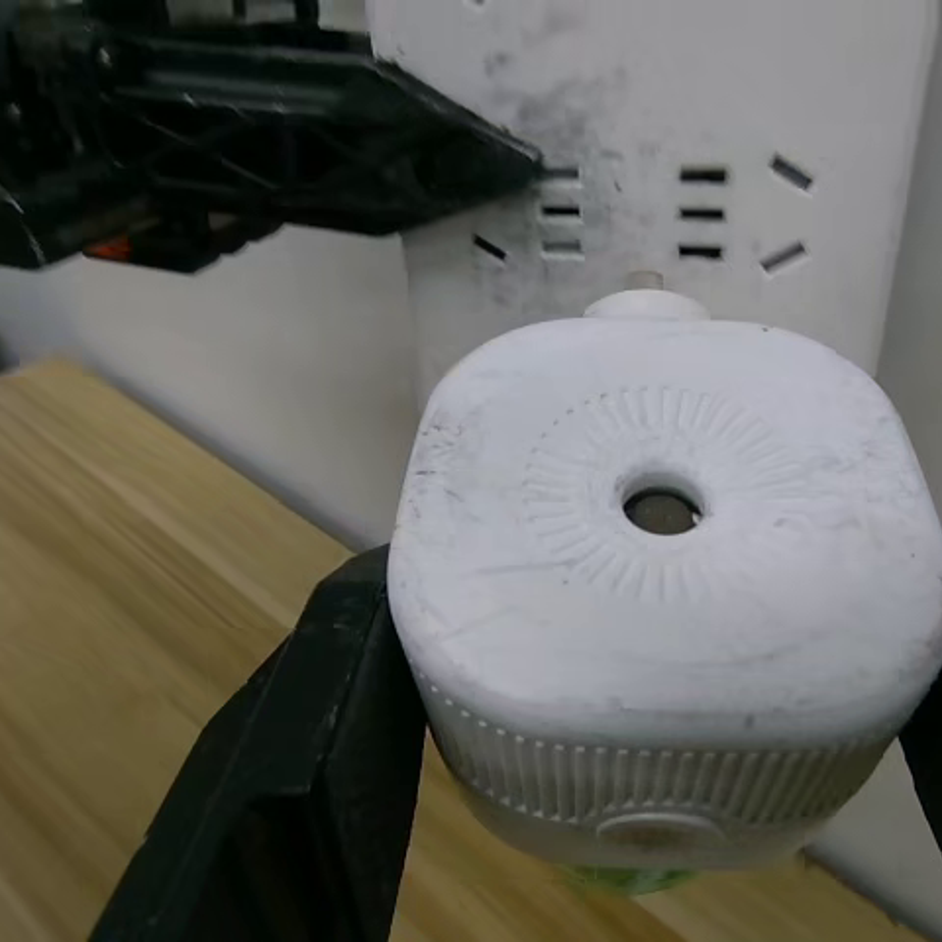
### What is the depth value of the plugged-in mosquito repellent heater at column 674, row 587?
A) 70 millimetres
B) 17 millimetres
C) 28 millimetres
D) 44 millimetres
A) 70 millimetres

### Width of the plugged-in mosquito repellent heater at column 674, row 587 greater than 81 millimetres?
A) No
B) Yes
A) No

